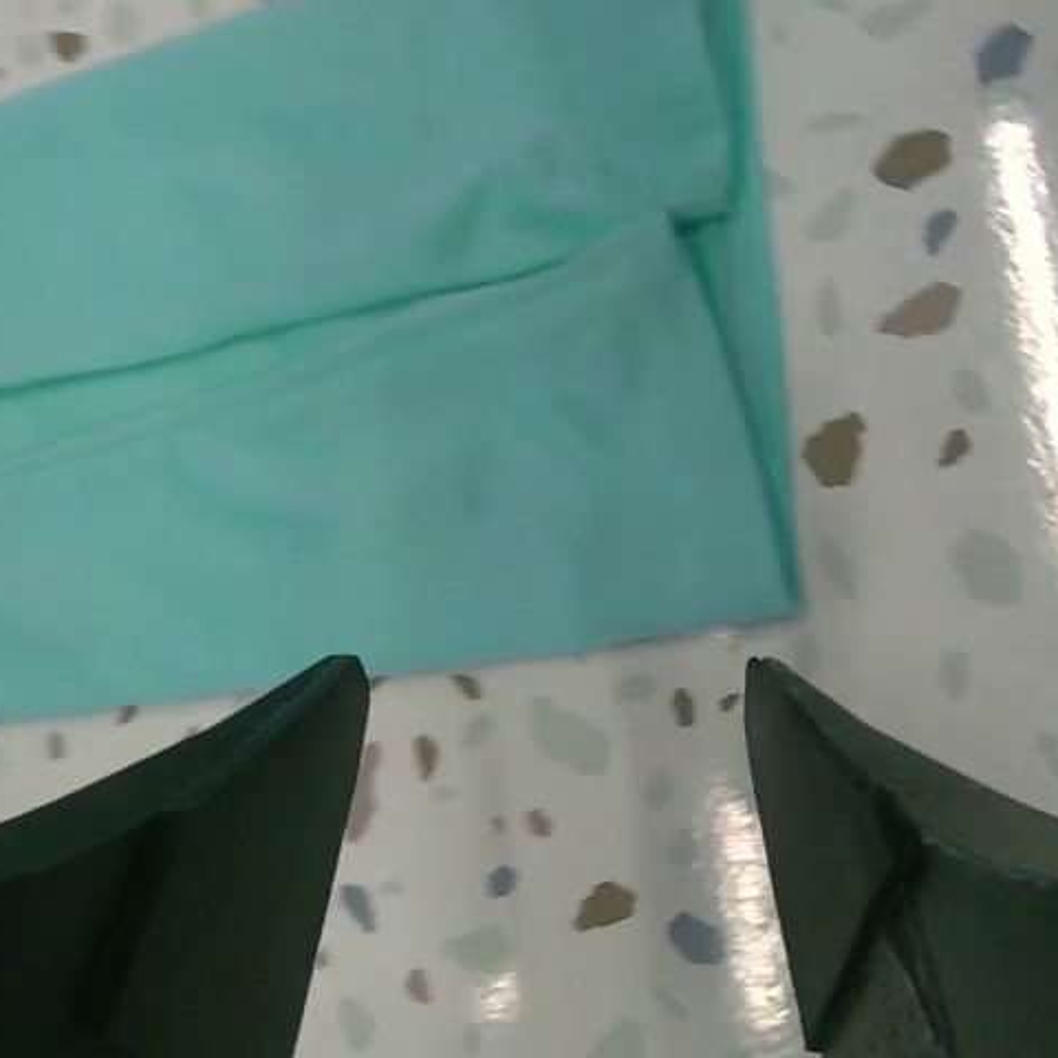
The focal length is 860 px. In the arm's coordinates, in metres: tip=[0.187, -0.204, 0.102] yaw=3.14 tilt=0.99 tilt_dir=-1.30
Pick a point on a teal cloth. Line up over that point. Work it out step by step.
Teal cloth: at (318, 329)
Going straight down, the gripper lands at: (691, 655)
Gap right in the image: about -0.118 m
Gap up in the image: about 0.101 m
Image right, in the arm's axes = (cos(yaw), sin(yaw)) = (cos(3.14), sin(3.14)) = (-1.000, 0.002)
Image up, in the arm's axes = (-sin(yaw), cos(yaw)) = (-0.002, -1.000)
Move = gap right * image right + gap up * image up = -0.118 * (-1.000, 0.002) + 0.101 * (-0.002, -1.000) = (0.118, -0.101) m
New position = tip + move = (0.187, -0.204) + (0.118, -0.101) = (0.305, -0.305) m
Length of the move = sqrt(0.118^2 + (-0.101)^2) = 0.155 m
Lined up already (within 0.02 m)? 0.155 >= 0.02, so no
